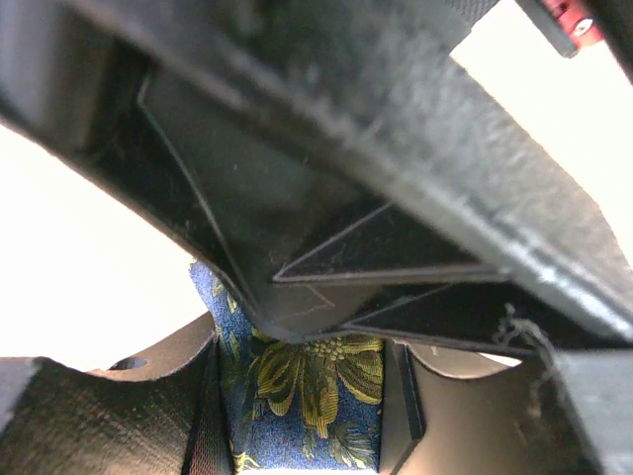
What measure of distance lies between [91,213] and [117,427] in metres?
0.135

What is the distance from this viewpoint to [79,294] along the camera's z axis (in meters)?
0.151

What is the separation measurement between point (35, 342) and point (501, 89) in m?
0.206

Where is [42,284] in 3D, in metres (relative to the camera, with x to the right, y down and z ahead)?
(-0.107, 0.017, 0.149)

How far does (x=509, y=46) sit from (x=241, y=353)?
0.459 feet

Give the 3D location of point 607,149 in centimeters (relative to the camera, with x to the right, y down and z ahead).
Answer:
(11.4, -3.5, 15.0)

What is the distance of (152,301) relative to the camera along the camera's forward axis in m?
0.153

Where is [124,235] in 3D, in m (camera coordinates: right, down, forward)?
(-0.073, -0.002, 0.146)

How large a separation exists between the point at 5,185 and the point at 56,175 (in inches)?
0.75

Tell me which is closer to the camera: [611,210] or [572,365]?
[572,365]

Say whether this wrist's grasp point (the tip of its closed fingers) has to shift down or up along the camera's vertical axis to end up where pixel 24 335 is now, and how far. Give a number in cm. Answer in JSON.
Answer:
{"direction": "down", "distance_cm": 2.0}

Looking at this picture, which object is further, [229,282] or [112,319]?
[112,319]

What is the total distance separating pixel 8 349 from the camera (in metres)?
0.154

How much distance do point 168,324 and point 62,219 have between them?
0.056 metres

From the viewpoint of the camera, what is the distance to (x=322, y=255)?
6.1 centimetres

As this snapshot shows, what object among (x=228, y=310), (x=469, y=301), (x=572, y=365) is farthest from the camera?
(x=228, y=310)

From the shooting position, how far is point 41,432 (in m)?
0.030

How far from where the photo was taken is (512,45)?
140 millimetres

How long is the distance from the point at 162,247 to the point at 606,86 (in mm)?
179

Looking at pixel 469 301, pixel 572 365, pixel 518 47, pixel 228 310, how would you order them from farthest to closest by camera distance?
pixel 518 47 > pixel 228 310 > pixel 469 301 > pixel 572 365

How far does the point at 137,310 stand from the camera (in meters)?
0.153

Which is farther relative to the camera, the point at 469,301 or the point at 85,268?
the point at 85,268

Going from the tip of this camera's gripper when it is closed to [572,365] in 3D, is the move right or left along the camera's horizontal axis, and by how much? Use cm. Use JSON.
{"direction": "right", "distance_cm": 2.6}

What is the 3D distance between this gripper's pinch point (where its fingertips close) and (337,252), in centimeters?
9.3

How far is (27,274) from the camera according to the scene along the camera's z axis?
14.7cm

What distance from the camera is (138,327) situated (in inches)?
6.10

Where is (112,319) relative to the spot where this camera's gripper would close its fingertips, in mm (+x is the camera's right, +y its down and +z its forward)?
(-78, 13, 4)
